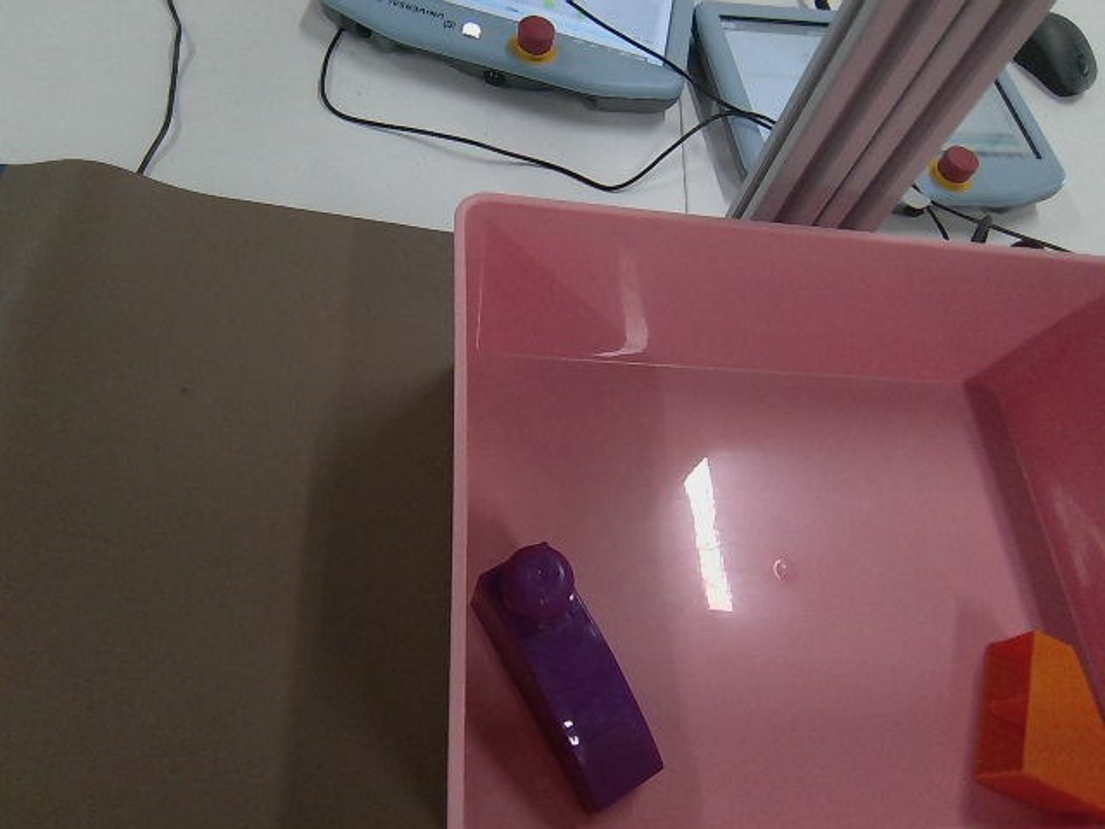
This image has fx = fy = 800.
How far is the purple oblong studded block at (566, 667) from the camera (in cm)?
29.6
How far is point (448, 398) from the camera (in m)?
0.385
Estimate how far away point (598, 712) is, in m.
0.293
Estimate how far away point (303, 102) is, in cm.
60.8
